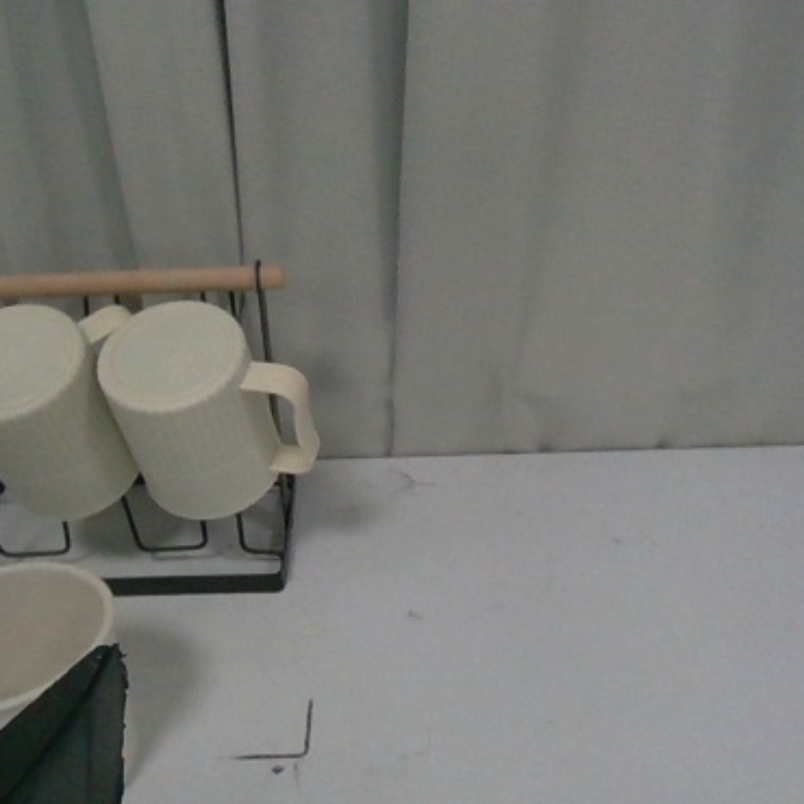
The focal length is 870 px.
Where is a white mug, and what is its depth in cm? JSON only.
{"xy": [183, 381], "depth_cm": 41.7}
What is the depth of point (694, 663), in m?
0.457
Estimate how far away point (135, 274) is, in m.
0.472
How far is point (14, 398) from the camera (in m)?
0.413
